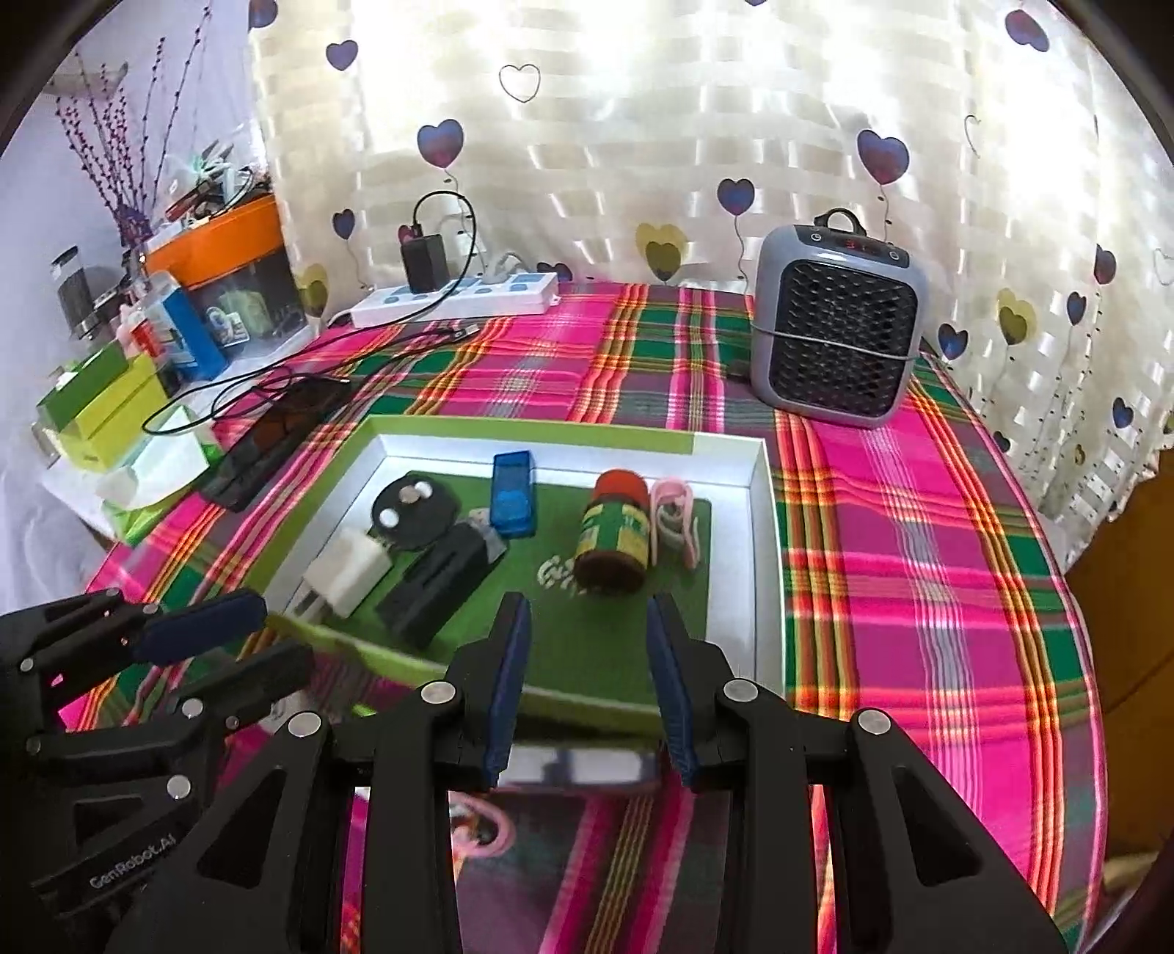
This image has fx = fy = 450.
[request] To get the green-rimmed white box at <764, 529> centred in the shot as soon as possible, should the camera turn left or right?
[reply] Right
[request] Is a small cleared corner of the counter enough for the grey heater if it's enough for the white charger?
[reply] No
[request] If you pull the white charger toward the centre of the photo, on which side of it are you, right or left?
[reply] Right
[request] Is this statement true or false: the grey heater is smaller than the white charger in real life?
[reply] False
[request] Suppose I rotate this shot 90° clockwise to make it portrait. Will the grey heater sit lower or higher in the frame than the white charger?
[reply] Lower
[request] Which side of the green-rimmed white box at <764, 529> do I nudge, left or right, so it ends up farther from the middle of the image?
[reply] Left
